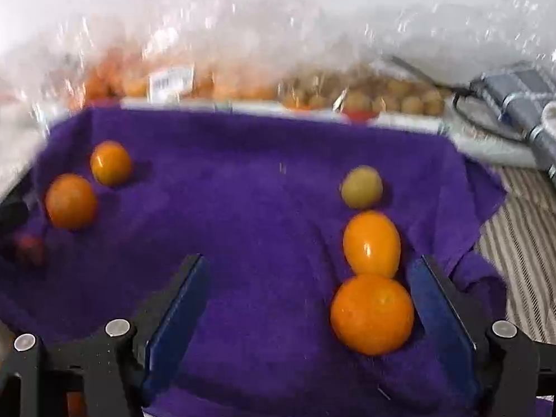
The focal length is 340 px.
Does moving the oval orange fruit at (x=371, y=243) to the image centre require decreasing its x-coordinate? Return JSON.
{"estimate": "yes"}

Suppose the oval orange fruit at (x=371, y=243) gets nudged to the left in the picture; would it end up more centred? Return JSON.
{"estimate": "yes"}

